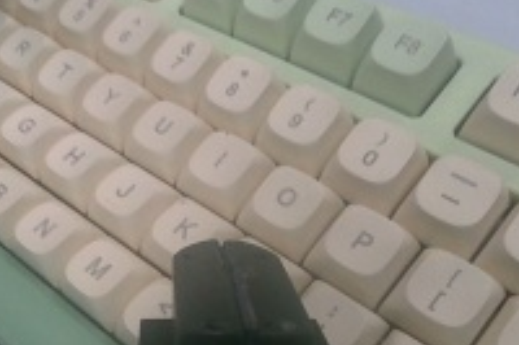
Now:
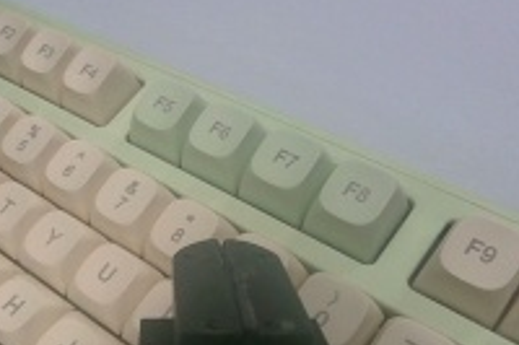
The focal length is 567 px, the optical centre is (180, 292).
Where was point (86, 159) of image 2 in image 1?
[143, 25]
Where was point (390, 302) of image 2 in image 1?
[436, 149]
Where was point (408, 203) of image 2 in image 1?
[457, 62]
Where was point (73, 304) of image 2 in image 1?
[128, 158]
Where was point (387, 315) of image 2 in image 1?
[433, 157]
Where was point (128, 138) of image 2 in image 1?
[182, 11]
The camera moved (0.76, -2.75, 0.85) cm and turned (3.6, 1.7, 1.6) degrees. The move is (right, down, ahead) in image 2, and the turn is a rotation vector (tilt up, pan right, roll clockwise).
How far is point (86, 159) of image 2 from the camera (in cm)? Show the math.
Same point in image 1: (143, 25)
Lens distortion: small
Without the rotation = (143, 25) rotated by (-3.6, -1.7, -1.6) degrees = (121, 68)
Disparity in y = 68 - 159 = -91 px
Pixels from centre = 68 - 292 = -224 px
Depth = (focal length * move down - pixels from centre * move ahead) / disparity = (567 * (-2.75) - (-224) * 0.85) / (-91) = (-1559.25 - (-190.4)) / (-91) = -1368.85 / (-91) = 15.0 cm
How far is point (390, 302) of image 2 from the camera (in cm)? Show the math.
Same point in image 1: (436, 149)
Lens distortion: small
Without the rotation = (436, 149) rotated by (-3.6, -1.7, -1.6) degrees = (409, 181)
Disparity in y = 181 - 302 = -121 px
Pixels from centre = 181 - 292 = -111 px
Depth = (focal length * move down - pixels from centre * move ahead) / disparity = (567 * (-2.75) - (-111) * 0.85) / (-121) = (-1559.25 - (-94.35)) / (-121) = -1464.9 / (-121) = 12.1 cm
